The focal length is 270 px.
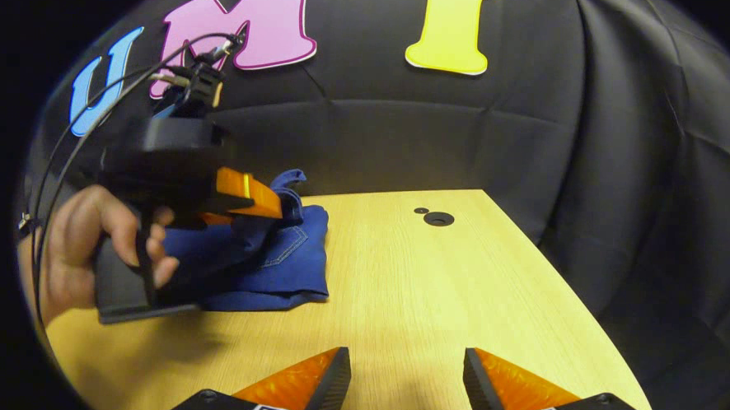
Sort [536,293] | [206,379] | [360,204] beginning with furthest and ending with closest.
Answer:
[360,204] → [536,293] → [206,379]

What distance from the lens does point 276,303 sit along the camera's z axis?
0.27 metres

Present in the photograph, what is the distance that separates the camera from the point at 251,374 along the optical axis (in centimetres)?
18.4

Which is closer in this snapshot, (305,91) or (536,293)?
(536,293)

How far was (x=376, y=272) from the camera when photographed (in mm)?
319

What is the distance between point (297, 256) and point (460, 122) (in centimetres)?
38.5

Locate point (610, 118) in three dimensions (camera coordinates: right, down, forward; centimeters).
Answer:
(52.3, -25.3, 36.2)

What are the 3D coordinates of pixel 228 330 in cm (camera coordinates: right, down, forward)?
(-16.0, 15.0, 23.6)

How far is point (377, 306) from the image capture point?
26.4cm

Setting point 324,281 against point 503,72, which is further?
point 503,72

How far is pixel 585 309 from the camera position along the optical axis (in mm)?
208

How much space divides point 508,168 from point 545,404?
0.54 m

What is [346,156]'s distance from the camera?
49.1 centimetres

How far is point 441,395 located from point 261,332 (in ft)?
0.63

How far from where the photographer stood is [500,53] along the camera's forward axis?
0.38 m

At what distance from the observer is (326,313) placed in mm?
260

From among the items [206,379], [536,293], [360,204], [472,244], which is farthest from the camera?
[360,204]

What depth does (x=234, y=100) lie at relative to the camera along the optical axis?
411mm

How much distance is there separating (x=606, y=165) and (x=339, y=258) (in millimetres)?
592

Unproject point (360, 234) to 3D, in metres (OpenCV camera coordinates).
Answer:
(-0.007, 0.051, 0.403)

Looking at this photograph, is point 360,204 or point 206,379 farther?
point 360,204

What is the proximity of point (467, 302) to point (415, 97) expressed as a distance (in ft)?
1.25

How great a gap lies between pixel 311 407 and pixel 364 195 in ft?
1.55
